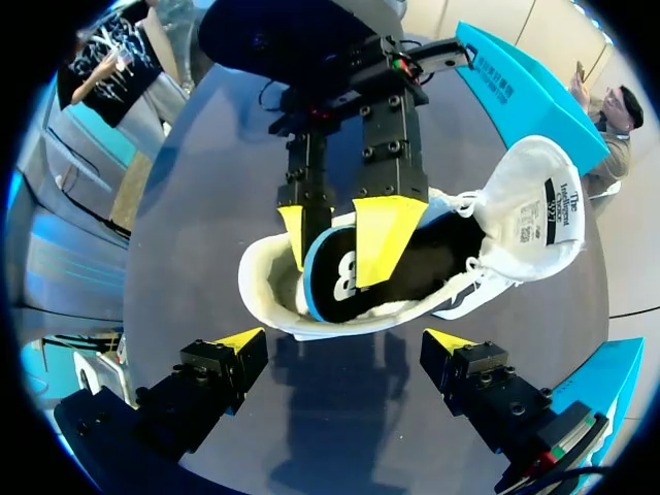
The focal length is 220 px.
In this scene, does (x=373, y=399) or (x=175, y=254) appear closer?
(x=373, y=399)

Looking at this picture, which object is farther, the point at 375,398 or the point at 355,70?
the point at 375,398

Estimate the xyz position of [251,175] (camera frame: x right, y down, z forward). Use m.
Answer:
(-0.118, -0.099, 0.245)

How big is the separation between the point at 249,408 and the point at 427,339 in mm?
206

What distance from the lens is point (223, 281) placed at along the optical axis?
0.211 metres

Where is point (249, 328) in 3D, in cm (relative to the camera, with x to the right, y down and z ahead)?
(-9.9, 7.7, 20.0)

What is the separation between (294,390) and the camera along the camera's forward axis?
184 mm

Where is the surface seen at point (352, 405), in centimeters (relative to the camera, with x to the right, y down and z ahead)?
(0.8, 15.4, 18.1)

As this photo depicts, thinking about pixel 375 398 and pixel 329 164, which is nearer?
pixel 375 398

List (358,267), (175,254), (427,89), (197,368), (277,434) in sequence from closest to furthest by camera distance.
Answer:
(197,368) < (358,267) < (277,434) < (175,254) < (427,89)

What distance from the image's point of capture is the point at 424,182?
0.276 ft

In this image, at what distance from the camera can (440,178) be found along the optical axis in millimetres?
246

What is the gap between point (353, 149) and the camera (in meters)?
0.255

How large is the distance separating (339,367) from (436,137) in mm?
322

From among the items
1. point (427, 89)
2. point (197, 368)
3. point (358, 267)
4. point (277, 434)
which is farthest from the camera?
point (427, 89)

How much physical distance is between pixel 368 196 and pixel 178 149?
0.384 meters

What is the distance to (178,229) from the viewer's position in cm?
22.6

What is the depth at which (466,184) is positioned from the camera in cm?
24.5

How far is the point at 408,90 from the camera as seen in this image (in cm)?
7.3

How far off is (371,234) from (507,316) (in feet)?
0.774

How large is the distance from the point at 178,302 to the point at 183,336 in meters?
0.042

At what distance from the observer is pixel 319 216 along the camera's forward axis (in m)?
0.120

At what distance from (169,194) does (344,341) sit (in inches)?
12.61
